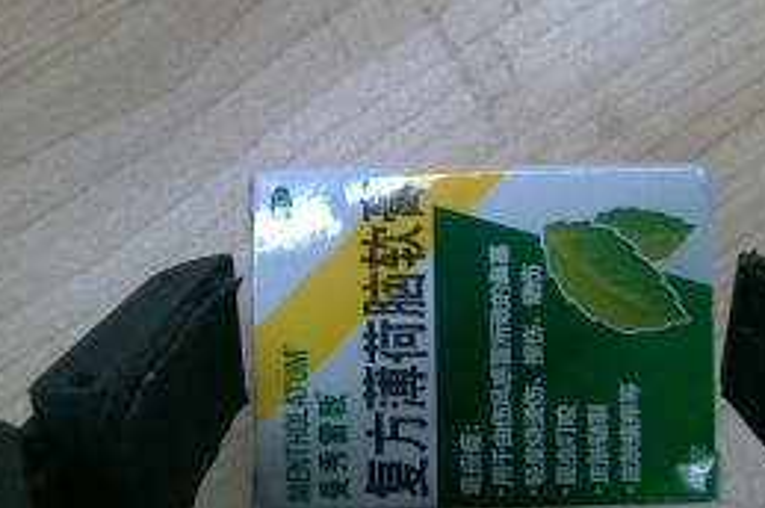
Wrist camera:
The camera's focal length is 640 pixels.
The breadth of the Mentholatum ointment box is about 5.7 centimeters.
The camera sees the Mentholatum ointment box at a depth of 8.0 centimeters.
